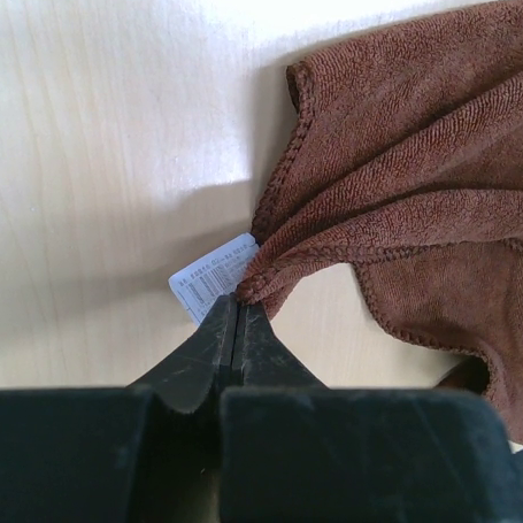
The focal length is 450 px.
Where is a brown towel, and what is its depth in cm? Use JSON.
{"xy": [451, 166], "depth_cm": 17.2}
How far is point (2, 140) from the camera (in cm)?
12.4
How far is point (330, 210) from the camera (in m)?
0.160
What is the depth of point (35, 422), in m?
0.032
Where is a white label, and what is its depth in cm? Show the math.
Pixel: (213, 277)
Edge pixels: (181, 303), (251, 236)
Span in the image = √((251 - 181)² + (303 - 236)²) = 97 px
True span ≈ 3.5 cm
Distance = focal length × true span / span in the image = 450 × 3.5 / 97 = 16.2 cm
